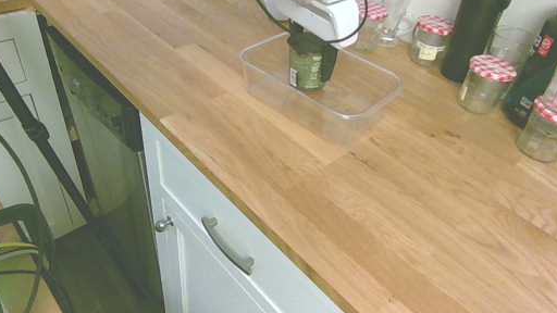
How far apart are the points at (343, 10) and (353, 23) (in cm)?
2.9
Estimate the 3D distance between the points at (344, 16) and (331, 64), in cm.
12.5
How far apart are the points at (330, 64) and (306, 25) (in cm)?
8.1
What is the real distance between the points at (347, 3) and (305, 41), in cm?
17.2
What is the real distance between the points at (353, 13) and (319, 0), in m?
0.056
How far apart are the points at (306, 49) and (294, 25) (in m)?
0.058
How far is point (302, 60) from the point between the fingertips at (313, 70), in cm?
3.6
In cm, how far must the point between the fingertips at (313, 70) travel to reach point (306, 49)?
4.5
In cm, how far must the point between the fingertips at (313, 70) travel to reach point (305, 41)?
5.7
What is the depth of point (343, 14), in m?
0.652
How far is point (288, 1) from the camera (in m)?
0.762
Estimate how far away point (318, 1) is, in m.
0.666
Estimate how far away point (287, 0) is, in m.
0.763
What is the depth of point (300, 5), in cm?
73.4
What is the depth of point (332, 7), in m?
0.648
